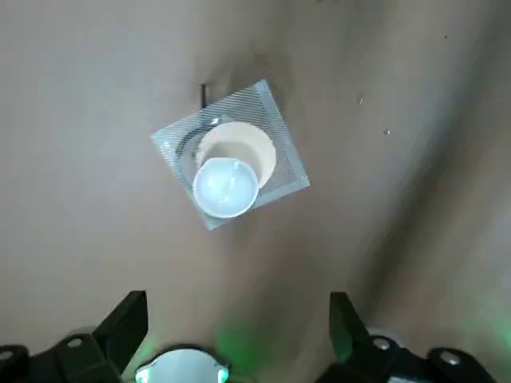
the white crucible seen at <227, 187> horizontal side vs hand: left
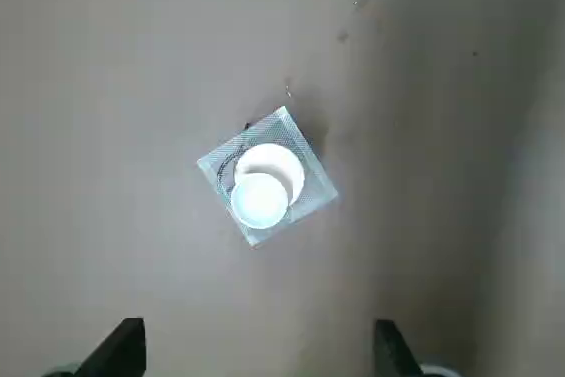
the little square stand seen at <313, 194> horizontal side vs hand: right
